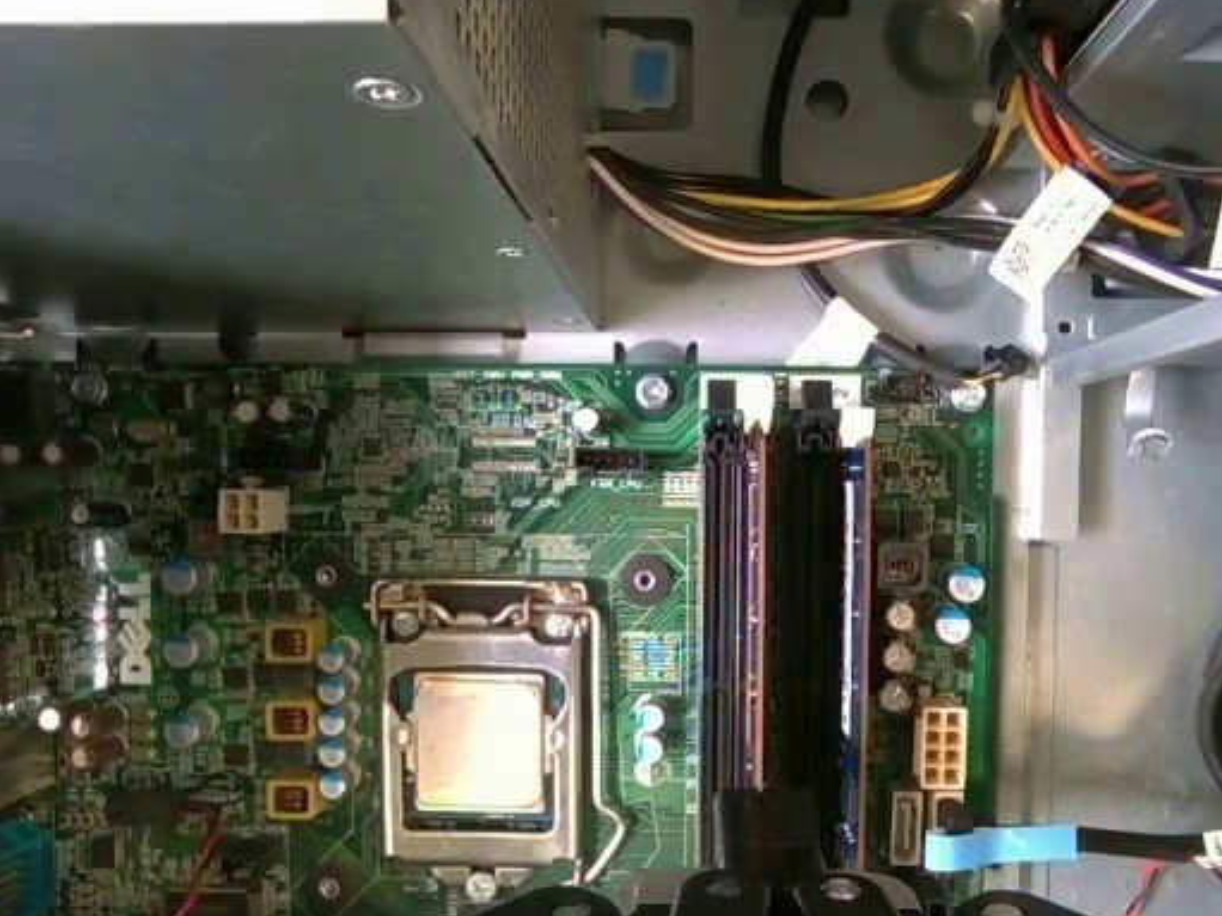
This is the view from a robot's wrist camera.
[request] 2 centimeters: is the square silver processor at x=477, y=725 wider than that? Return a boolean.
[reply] true
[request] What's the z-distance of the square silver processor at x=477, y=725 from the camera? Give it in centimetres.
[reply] approximately 21.7 centimeters
